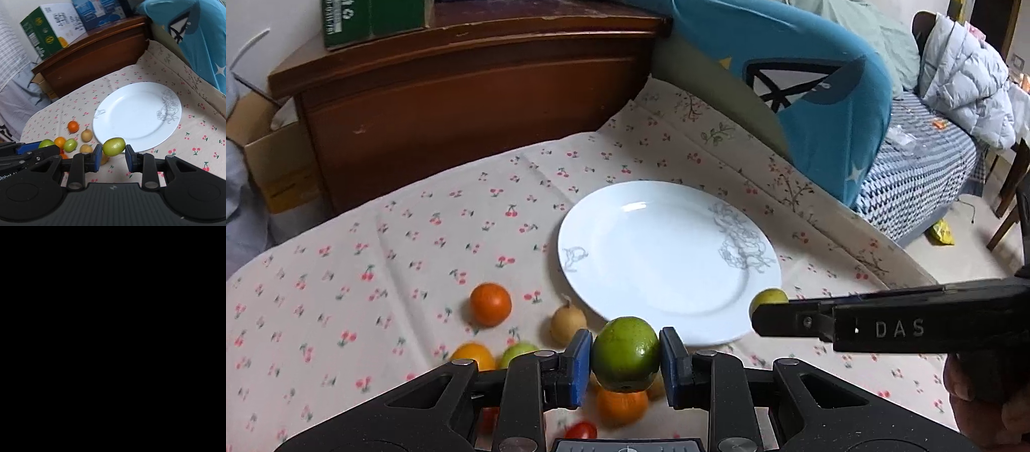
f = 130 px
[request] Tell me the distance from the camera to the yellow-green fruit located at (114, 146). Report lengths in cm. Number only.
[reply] 14.5
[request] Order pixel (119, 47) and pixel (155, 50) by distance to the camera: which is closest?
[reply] pixel (155, 50)
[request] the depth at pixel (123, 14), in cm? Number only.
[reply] 47.2
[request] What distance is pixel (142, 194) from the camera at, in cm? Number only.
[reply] 4.9
